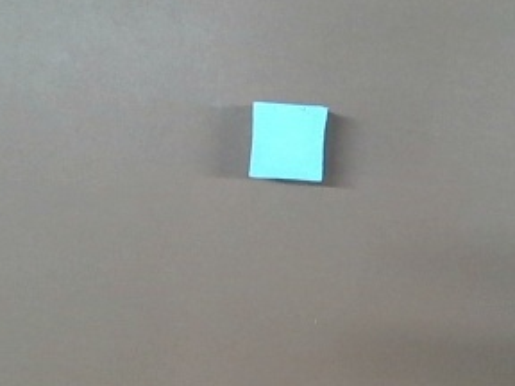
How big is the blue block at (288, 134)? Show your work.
Actual size ≈ 5.9 cm
Endpoints: (285, 180), (291, 105)
Size in pixels = √((291 - 285)² + (180 - 105)²) = 75 px
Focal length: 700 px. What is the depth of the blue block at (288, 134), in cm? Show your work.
Depth = focal length · actual size / size in pixels = 700 · 5.9 / 75 = 55.1 cm
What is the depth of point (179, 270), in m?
0.63
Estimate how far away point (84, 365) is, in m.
0.64
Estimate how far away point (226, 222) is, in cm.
61.9
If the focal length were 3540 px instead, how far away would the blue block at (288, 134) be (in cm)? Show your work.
Depth = focal length · actual size / size in pixels = 3540 · 5.9 / 75 = 278.5 cm
